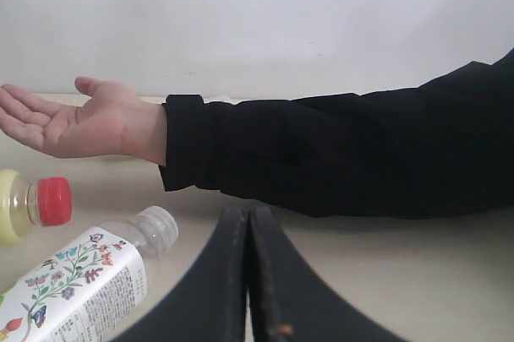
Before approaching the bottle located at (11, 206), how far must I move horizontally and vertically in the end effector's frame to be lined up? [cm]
18 centimeters left; 10 centimeters down.

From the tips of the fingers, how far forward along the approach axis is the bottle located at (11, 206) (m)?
0.18 meters.

